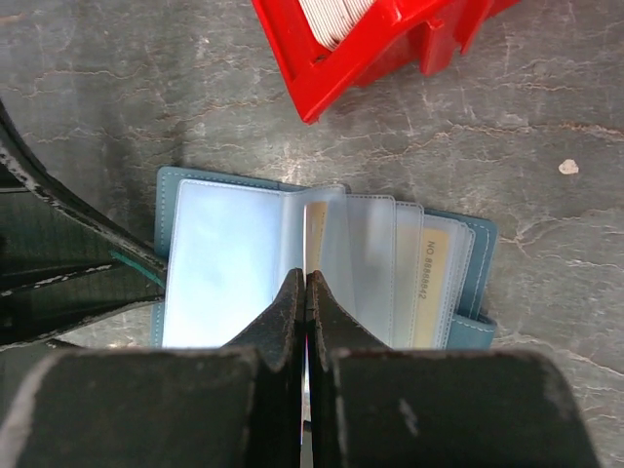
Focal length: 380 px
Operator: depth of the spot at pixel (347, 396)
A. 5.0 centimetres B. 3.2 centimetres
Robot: B
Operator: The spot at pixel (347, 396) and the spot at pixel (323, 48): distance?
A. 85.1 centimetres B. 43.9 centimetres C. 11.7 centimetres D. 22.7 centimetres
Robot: C
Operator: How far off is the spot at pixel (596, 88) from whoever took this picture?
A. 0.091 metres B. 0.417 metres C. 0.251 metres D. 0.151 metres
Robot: D
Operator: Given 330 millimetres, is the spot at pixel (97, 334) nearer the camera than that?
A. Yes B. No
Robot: A
